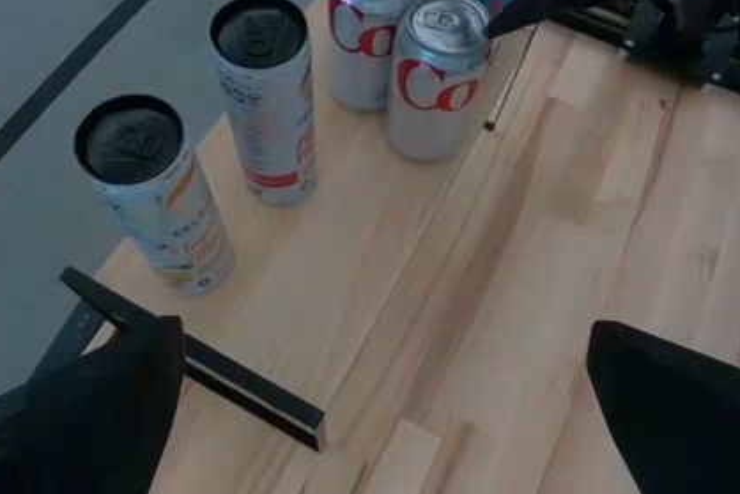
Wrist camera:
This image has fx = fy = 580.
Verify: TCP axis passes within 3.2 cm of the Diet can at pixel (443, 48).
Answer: No
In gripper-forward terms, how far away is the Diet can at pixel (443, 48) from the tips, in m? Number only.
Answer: 0.285
